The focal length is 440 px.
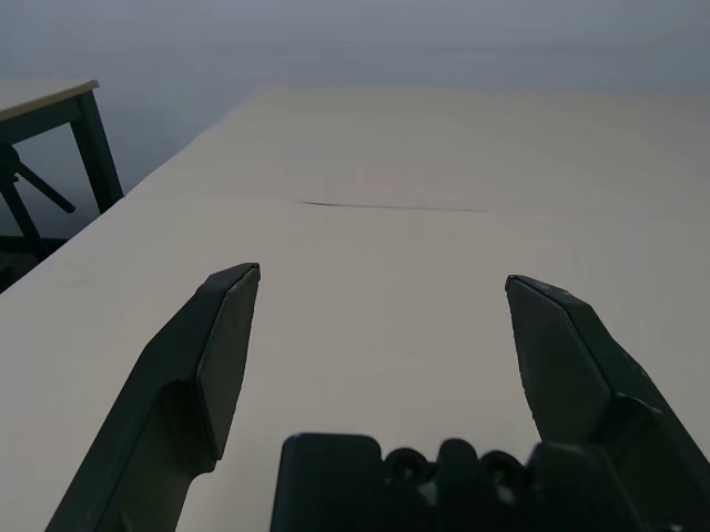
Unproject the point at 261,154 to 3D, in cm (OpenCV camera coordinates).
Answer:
(-11.5, -14.1, 54.1)

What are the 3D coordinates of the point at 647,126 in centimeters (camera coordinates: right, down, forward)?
(37.9, -18.4, 56.4)

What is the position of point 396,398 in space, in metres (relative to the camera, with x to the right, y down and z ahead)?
(0.021, 0.065, 0.221)

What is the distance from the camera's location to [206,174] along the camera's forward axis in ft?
1.610

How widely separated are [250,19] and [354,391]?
110.6cm

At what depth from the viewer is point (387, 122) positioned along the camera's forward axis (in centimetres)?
63.1

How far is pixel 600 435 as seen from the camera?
0.258 feet

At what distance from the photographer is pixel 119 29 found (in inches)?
47.19

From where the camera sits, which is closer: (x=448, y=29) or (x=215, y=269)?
(x=215, y=269)

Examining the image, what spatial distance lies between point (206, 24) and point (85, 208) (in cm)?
93.0

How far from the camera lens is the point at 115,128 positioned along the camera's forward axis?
1406mm

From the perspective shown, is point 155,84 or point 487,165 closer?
point 487,165

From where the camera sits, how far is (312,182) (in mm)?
460

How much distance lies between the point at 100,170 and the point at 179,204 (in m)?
0.782

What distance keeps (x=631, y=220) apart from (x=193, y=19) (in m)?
1.161

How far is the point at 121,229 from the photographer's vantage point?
1.268ft

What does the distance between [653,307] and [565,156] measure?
0.890 ft

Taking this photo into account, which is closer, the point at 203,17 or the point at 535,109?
the point at 535,109

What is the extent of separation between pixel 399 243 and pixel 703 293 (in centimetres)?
20.4

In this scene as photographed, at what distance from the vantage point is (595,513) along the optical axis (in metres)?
0.057

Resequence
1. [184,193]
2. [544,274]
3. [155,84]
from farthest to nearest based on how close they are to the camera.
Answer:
1. [155,84]
2. [184,193]
3. [544,274]

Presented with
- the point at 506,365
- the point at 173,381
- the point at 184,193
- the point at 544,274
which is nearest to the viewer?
the point at 173,381

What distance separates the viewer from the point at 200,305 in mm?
95
